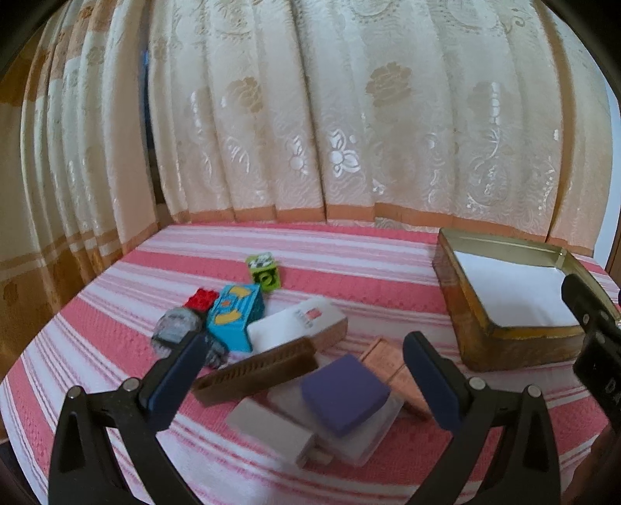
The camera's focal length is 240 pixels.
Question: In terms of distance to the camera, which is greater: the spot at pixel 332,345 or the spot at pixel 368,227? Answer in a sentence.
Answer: Of the spot at pixel 332,345 and the spot at pixel 368,227, the one with the larger depth is the spot at pixel 368,227.

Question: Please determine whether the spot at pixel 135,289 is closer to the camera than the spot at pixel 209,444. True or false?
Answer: False

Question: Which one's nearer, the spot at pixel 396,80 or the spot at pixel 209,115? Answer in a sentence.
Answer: Between the spot at pixel 209,115 and the spot at pixel 396,80, the nearer to the camera turns out to be the spot at pixel 396,80.

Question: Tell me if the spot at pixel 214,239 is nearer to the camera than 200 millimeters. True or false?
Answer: False

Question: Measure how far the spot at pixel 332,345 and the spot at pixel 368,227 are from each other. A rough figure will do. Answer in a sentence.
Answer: The actual distance between the spot at pixel 332,345 and the spot at pixel 368,227 is close to 280 millimeters.

